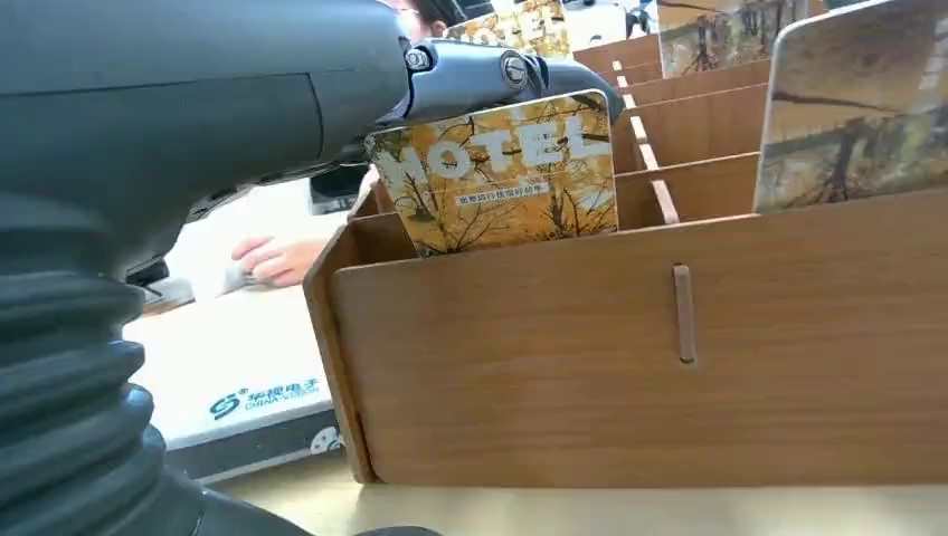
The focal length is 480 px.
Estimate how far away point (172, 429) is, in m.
0.166
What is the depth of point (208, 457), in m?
0.165
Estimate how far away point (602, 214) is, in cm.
11.9
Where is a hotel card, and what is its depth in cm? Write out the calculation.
Pixel: (498, 174)
Edges: (387, 191), (612, 159)
Size in pixels = √((612 - 387)² + (191 - 159)²) = 227 px
True size ≈ 5.7 cm
Depth = focal length × true size / size in pixels = 480 × 5.7 / 227 = 12.1 cm
